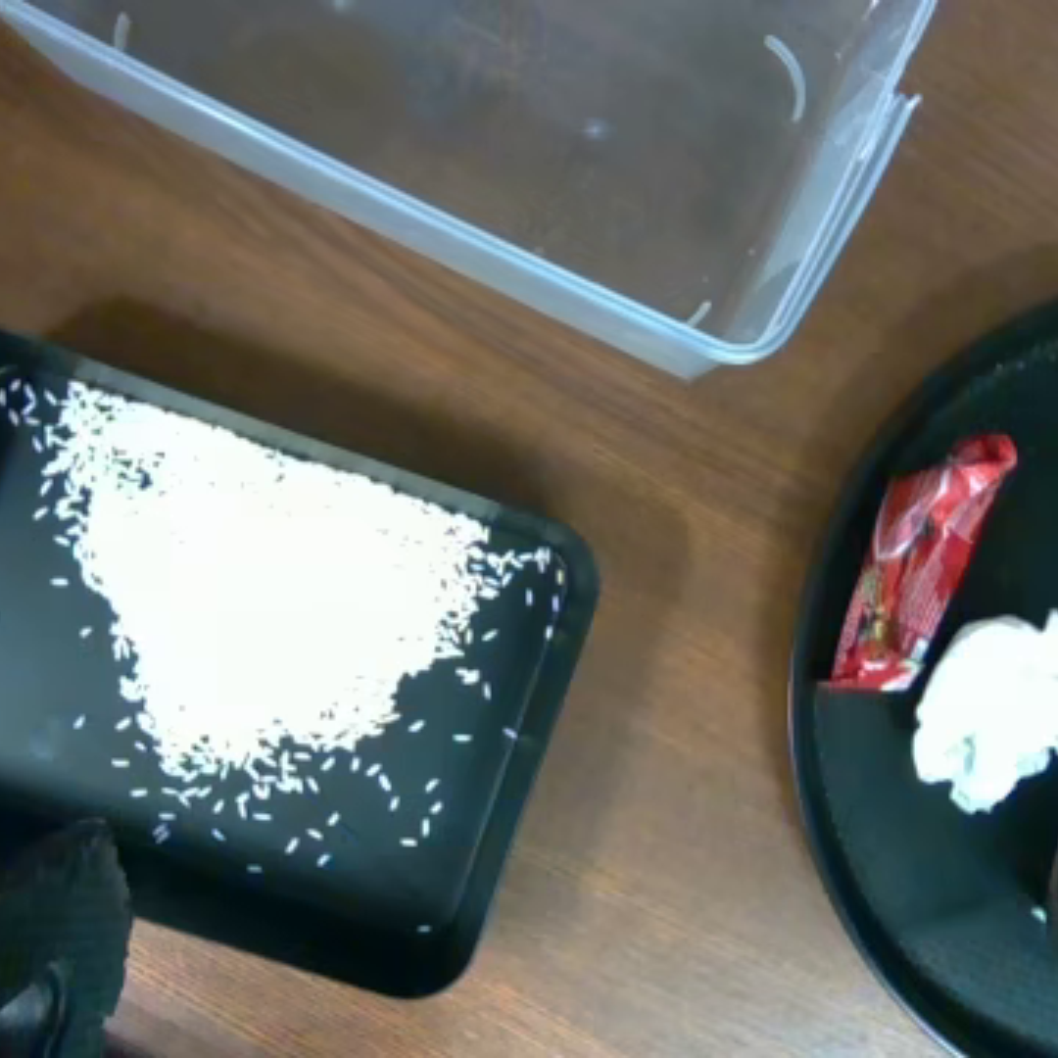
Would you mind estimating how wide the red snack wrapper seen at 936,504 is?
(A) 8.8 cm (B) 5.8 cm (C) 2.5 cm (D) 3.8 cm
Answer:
D
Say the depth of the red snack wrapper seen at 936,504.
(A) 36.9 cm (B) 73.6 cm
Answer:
A
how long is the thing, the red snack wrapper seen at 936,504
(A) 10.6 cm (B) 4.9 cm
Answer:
A
